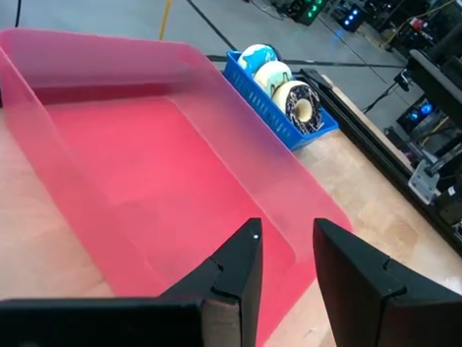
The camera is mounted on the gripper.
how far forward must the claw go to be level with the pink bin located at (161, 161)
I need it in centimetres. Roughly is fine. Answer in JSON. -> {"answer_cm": 19}
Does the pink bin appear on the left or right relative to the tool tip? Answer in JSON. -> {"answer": "left"}
